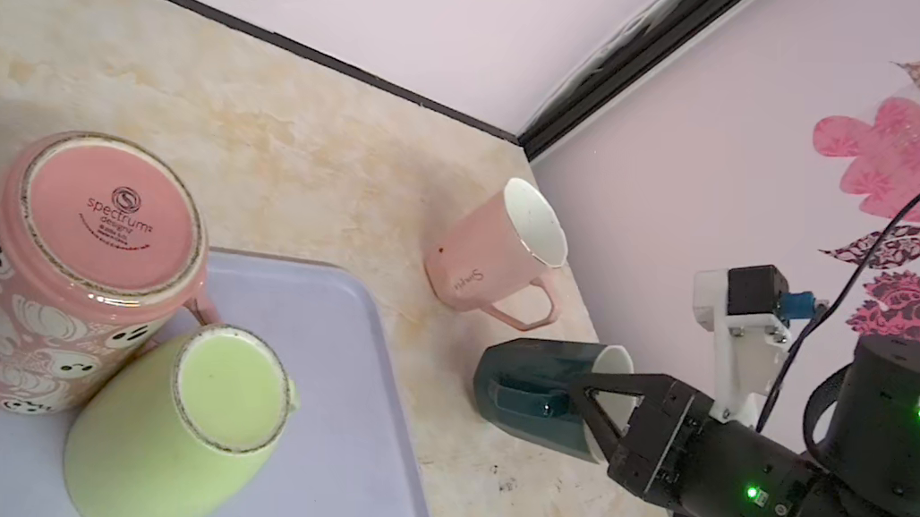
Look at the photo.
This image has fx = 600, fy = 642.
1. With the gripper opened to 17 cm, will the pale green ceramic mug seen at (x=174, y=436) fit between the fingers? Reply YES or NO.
YES.
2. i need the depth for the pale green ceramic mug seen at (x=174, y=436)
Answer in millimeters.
245 mm.
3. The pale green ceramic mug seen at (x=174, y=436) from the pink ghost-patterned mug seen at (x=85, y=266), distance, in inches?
3 in.
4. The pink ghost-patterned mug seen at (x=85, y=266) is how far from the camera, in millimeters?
230 mm.
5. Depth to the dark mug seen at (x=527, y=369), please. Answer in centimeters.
48 cm.
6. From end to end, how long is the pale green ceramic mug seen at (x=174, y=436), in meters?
0.12 m.
